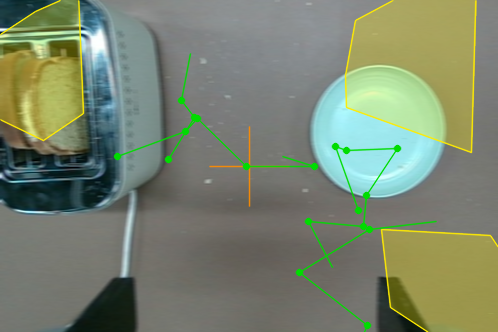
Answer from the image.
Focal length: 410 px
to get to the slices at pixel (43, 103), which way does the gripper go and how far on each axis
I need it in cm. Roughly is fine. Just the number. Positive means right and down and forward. -24, -7, 26
